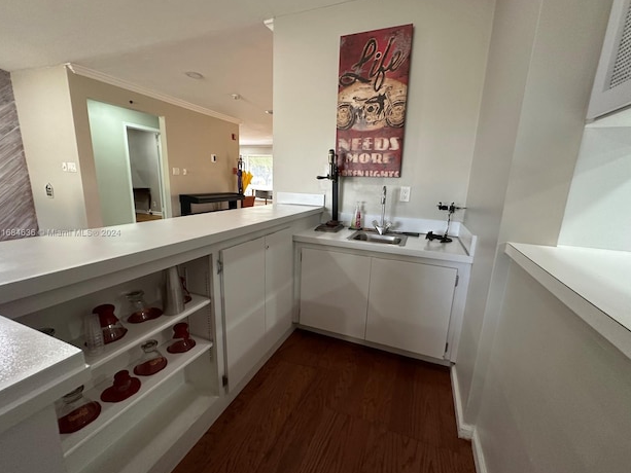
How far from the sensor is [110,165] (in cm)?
443

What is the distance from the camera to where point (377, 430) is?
1251 millimetres

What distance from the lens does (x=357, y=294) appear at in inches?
67.9

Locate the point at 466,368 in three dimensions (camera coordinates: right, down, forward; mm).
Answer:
(790, 689, 1310)

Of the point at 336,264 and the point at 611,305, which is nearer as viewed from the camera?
the point at 611,305

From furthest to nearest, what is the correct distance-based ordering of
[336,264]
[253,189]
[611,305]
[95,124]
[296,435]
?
[253,189] > [95,124] > [336,264] > [296,435] > [611,305]

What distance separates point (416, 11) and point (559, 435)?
2.31 meters

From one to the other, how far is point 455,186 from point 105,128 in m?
5.51

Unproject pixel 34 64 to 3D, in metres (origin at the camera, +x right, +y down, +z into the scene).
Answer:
(-3.58, -2.20, 3.21)

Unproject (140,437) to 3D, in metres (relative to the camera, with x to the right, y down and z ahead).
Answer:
(-0.73, 0.84, 1.07)

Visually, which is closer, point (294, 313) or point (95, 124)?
point (294, 313)

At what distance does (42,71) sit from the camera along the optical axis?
332 centimetres

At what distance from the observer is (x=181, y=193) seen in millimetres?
4835

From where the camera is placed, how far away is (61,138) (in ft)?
11.2

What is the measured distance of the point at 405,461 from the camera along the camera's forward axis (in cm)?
112

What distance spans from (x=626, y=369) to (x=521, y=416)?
477 millimetres

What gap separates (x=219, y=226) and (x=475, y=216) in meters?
1.43

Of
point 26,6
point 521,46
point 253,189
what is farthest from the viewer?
point 253,189

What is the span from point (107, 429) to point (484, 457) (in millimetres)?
1542

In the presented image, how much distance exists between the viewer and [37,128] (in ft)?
11.5

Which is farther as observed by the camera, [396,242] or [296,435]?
[396,242]

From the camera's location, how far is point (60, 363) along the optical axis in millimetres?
381

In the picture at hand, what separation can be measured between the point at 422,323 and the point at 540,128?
1.19 meters
